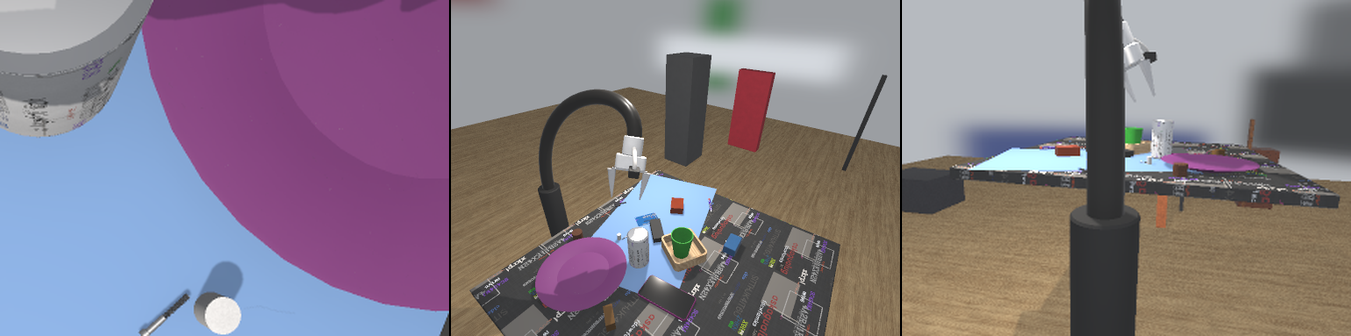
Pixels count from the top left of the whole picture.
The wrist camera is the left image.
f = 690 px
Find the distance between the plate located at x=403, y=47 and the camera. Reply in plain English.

12.4 in or so.

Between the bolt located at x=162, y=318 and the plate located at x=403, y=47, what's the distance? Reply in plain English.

Looks like 6.3 in.

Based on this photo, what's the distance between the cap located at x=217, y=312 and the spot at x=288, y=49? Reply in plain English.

Around 4.6 in.

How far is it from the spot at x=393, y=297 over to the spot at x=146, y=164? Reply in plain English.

It's about 4.5 in.

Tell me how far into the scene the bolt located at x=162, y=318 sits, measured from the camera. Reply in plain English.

Somewhere near 10.9 in.

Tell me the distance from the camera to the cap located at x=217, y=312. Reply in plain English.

Approximately 10.4 in.

